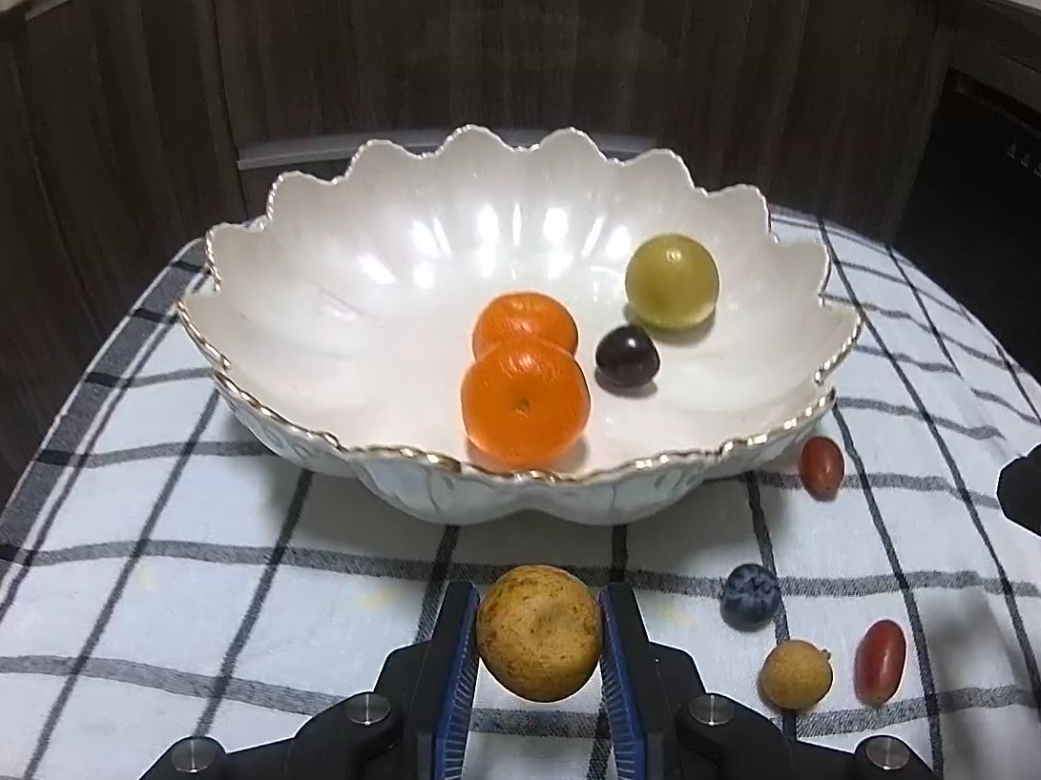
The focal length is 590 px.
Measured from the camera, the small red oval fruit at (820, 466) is 22 centimetres away.
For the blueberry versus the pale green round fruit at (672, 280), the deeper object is the pale green round fruit.
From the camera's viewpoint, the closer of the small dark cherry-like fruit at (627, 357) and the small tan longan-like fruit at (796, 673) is the small tan longan-like fruit.
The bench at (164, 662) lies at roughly 16 centimetres from the camera.
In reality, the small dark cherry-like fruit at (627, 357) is 3 centimetres wide.
